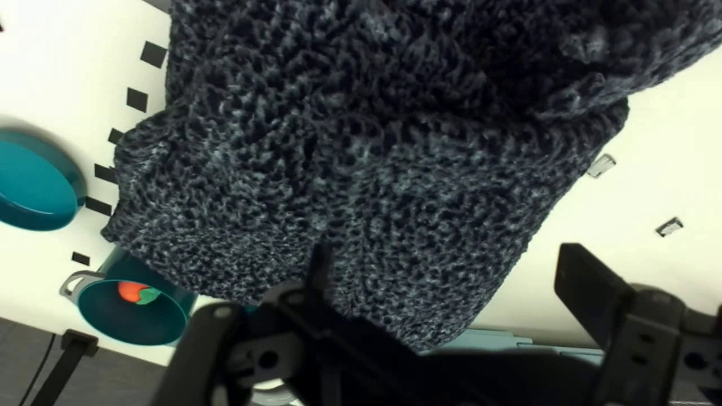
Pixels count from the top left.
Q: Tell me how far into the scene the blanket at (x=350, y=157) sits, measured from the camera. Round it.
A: approx. 21 centimeters
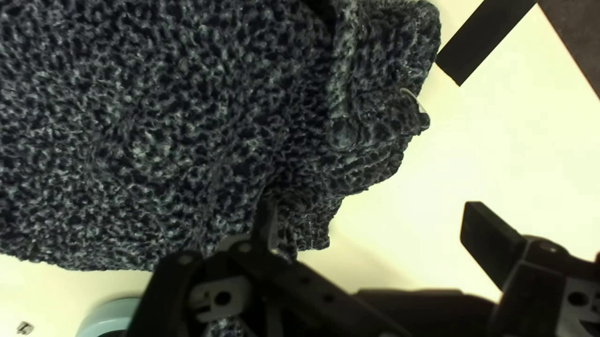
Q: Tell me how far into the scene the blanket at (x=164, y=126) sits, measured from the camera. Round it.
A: approx. 27 centimeters
